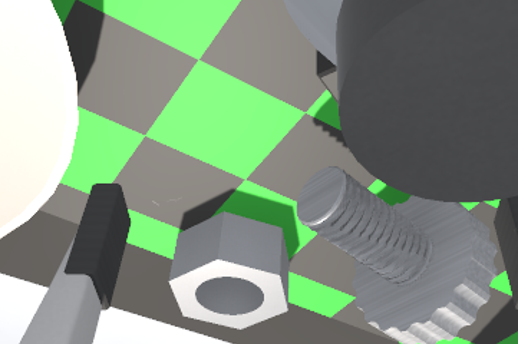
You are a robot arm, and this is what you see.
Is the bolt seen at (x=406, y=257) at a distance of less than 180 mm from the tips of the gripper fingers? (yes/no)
yes
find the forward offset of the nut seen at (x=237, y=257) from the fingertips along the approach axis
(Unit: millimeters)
50
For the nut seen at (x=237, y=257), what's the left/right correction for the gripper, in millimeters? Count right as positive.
-25
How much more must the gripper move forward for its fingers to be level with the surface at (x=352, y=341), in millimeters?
69
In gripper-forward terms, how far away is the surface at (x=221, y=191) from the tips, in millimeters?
68
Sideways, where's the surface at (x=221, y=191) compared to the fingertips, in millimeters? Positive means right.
-31
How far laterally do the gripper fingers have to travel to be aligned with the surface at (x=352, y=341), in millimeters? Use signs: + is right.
18
